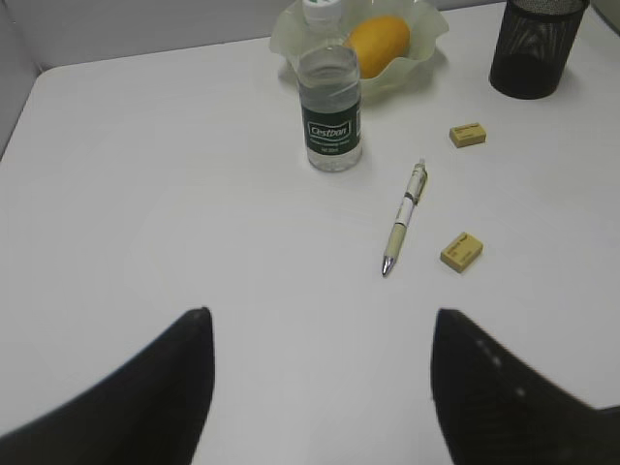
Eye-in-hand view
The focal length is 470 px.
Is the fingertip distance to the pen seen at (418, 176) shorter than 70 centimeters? Yes.
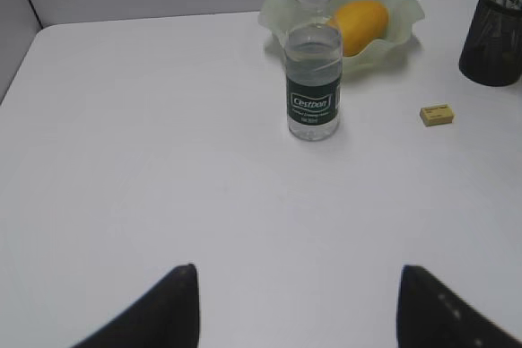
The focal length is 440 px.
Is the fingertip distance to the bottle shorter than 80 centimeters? Yes.
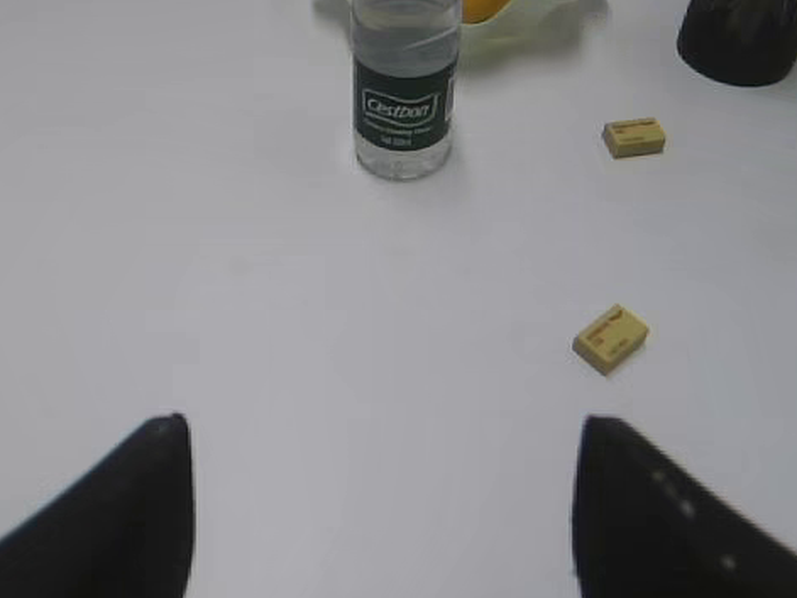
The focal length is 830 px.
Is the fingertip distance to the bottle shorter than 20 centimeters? No.
